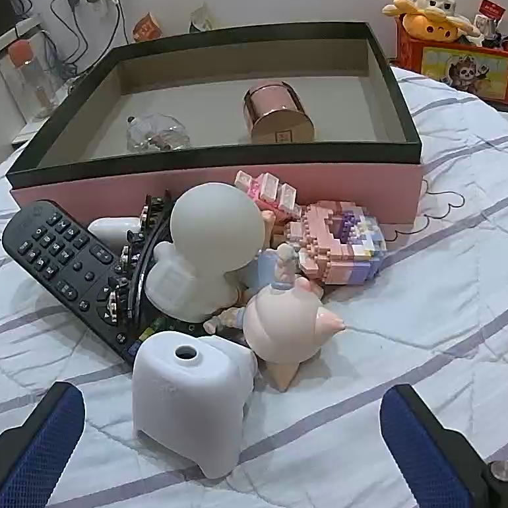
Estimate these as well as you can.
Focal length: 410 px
### Answer right or left: where is the pink-and-purple brick-built model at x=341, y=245 relative to the black remote control in the photo? Return JSON.
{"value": "right"}

### In this wrist-camera shot, is the pink-and-purple brick-built model to the right or the left of the white round-headed figurine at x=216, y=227? Return JSON.
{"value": "right"}

### Check this for me: is the pink-and-purple brick-built model narrower than 3 centimetres? Return JSON.
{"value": false}

